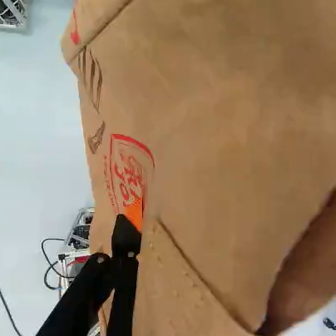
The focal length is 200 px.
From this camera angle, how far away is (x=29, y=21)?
100.7cm

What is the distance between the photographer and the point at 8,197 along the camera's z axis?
107.6 cm

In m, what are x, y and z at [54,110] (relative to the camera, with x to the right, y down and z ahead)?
(-0.656, -0.335, 1.094)

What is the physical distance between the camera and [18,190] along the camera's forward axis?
1.08m

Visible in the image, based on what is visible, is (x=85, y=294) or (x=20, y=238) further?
(x=20, y=238)

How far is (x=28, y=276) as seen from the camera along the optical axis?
3.812ft

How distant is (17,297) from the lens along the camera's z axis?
1.16 m

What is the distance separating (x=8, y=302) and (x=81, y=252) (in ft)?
3.36

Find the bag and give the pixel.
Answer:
(245, 117)

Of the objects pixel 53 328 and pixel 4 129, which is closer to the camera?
pixel 53 328

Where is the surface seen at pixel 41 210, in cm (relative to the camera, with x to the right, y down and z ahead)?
(-77.7, 26.0, 113.8)

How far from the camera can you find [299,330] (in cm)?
178.9

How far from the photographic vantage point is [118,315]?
8.9 cm

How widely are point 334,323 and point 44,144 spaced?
283.3cm

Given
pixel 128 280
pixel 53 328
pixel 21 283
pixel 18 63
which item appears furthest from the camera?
pixel 21 283

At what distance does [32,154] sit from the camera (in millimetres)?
1087

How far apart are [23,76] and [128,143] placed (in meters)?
1.31

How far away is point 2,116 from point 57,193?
53.0 centimetres
